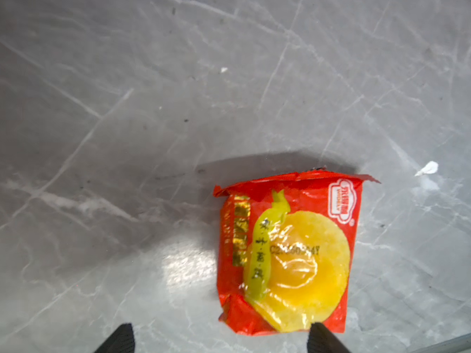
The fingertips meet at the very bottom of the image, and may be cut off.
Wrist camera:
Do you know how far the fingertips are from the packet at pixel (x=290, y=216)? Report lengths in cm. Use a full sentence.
Measured from the fingertips, the packet at pixel (x=290, y=216) is 6.1 cm away.
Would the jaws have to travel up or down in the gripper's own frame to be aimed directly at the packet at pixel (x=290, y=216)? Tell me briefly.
It's up.
